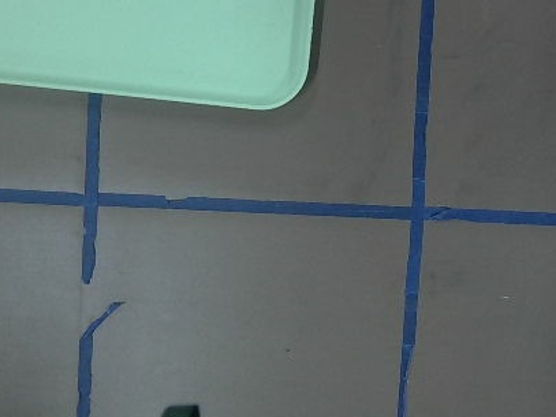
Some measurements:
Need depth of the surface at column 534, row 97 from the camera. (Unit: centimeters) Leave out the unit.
46.4
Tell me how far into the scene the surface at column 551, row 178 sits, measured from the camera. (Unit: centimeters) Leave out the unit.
46.7
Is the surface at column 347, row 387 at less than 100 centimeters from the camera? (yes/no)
Yes
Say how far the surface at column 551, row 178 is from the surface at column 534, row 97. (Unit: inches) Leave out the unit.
2.5
